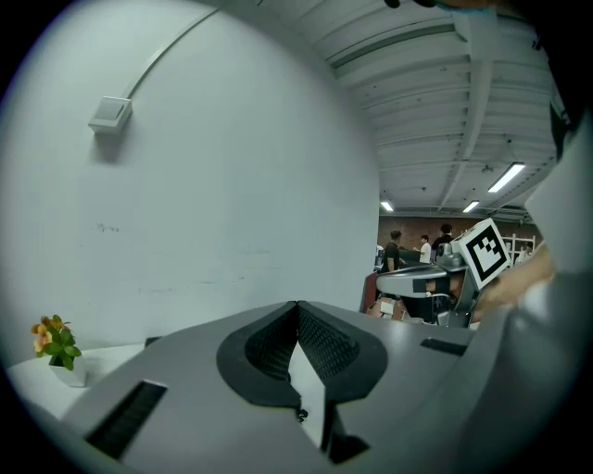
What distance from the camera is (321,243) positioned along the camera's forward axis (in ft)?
2.30

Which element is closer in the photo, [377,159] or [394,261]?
[377,159]

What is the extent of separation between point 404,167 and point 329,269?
99.00 inches

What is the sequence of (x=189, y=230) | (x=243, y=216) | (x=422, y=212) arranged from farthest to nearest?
(x=422, y=212) > (x=243, y=216) > (x=189, y=230)

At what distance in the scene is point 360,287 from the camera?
1.23 metres

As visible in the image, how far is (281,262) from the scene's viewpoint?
52.7 centimetres

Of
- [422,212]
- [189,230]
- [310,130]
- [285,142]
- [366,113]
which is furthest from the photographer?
[422,212]

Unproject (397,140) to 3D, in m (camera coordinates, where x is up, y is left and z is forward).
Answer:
(1.377, -1.442, 1.511)

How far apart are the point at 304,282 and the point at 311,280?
0.181ft

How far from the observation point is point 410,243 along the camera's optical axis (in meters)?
4.41

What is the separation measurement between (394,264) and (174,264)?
346.1cm

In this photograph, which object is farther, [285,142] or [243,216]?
[285,142]

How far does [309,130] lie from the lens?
58.2cm

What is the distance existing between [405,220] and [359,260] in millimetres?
5237

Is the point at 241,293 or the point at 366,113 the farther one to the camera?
the point at 366,113

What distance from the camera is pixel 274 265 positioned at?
505mm

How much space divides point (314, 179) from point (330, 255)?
423mm

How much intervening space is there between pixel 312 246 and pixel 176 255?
0.53m

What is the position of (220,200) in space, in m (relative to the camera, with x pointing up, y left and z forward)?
(0.099, 0.209, 0.355)

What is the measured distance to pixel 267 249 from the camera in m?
0.48

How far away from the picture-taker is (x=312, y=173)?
2.026 feet

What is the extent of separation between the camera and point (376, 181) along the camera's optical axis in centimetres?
139.2

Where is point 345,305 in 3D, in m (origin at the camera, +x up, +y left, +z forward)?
(-0.550, -0.387, 1.011)
